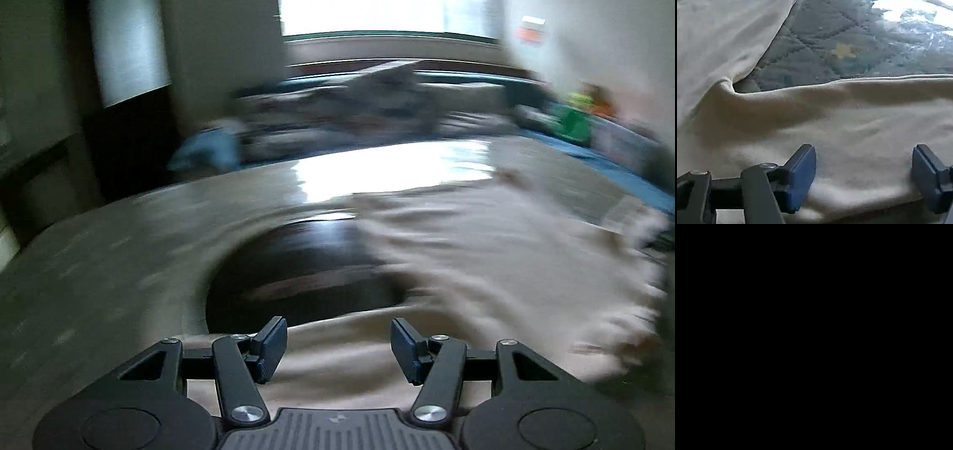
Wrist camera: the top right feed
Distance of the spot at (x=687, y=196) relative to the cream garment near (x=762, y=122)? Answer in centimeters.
10.8 cm
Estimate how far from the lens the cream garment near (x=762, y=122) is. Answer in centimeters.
19.2 cm
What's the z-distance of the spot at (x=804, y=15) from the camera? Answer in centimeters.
29.2 cm
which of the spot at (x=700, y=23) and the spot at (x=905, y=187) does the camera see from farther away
the spot at (x=700, y=23)
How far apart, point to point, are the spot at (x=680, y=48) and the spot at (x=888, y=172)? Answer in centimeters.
21.4 cm
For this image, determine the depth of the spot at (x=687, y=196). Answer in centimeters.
8.6 cm
